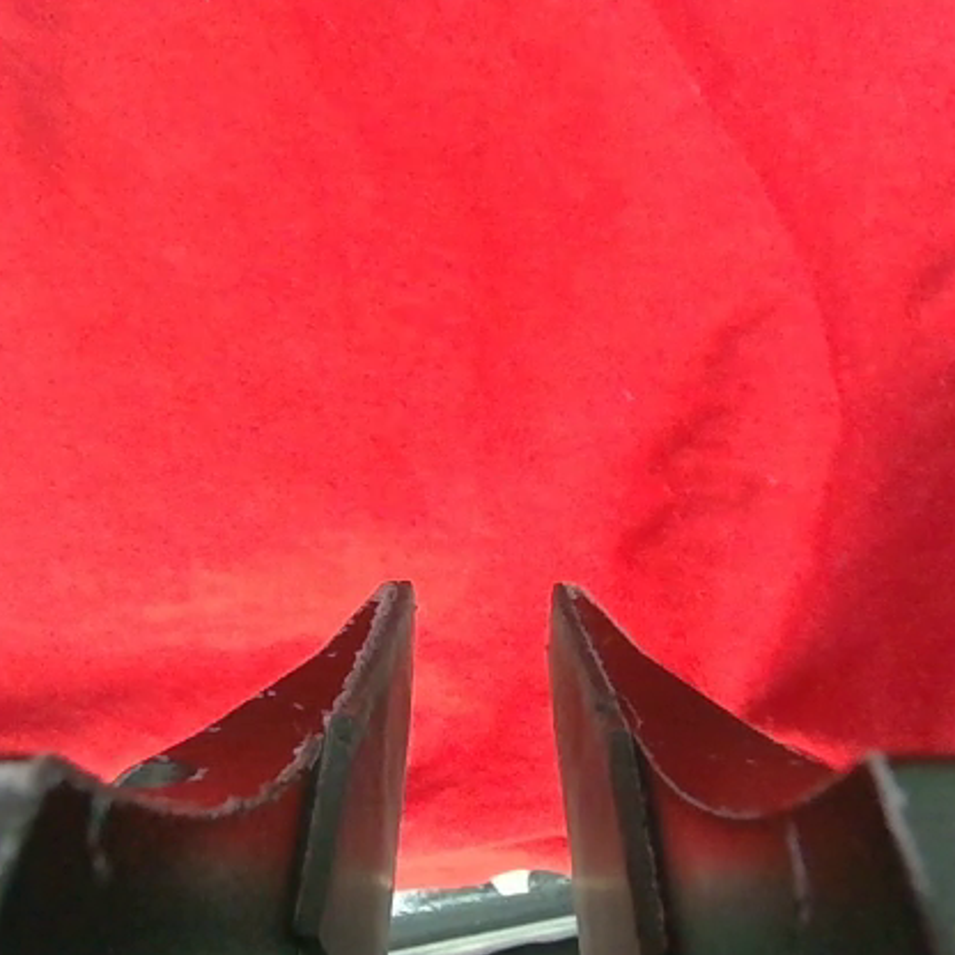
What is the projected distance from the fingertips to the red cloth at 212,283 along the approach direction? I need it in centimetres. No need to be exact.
Still 4 cm.
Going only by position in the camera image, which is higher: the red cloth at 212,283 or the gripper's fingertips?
The red cloth at 212,283 is higher in the camera image.
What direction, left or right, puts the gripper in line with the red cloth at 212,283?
Left, I think.
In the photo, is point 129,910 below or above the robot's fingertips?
In the photo, point 129,910 is below the robot's fingertips.
